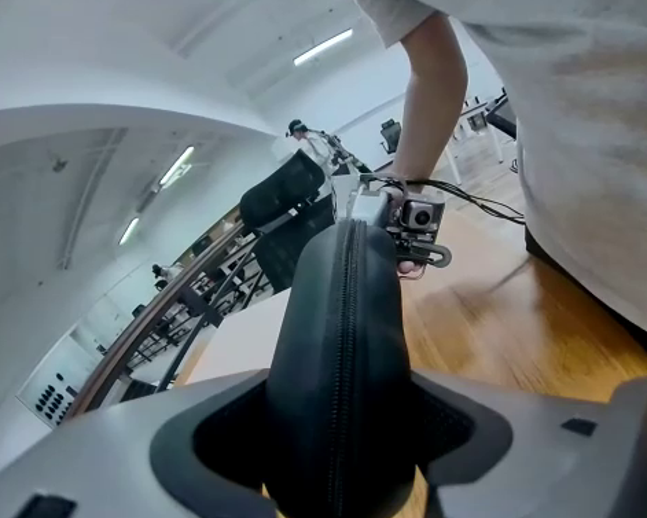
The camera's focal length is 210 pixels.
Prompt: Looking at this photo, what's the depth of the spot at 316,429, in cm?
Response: 6.0

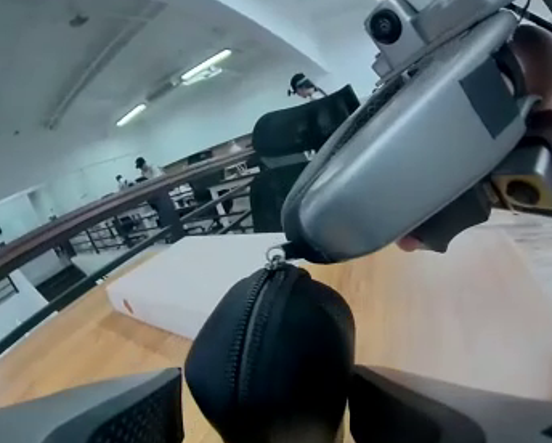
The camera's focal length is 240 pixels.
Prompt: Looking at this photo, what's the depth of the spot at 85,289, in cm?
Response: 65.9

